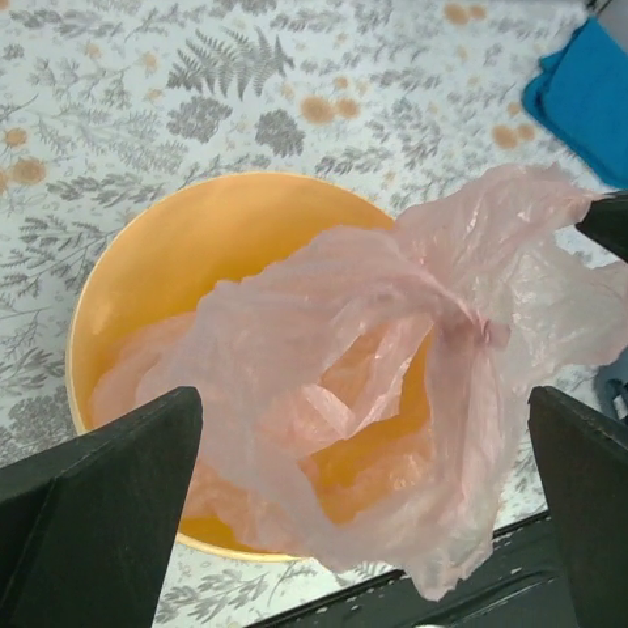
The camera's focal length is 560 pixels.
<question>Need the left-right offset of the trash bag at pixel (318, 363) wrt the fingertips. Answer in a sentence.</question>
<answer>To line the gripper up with the trash bag at pixel (318, 363), it needs to move 1.0 inches to the left.</answer>
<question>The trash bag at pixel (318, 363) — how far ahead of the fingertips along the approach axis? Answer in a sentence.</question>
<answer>Along the tool axis, the trash bag at pixel (318, 363) sits beyond the tool tip by 2.8 inches.</answer>
